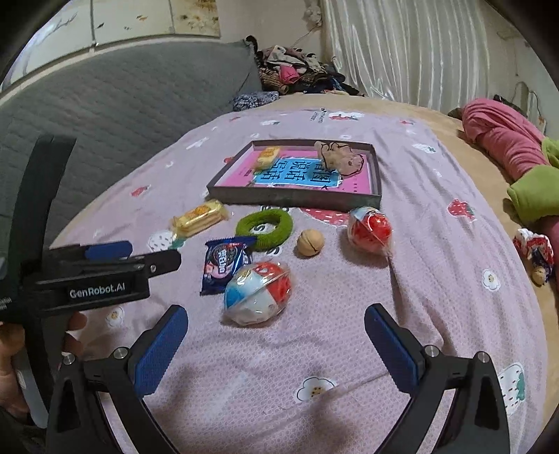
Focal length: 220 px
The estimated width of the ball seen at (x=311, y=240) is 30 mm.
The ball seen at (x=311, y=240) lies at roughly 240 mm from the camera.
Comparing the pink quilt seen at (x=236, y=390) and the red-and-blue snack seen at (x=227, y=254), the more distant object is the red-and-blue snack.
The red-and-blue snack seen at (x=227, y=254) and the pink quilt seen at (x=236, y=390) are 148 mm apart.
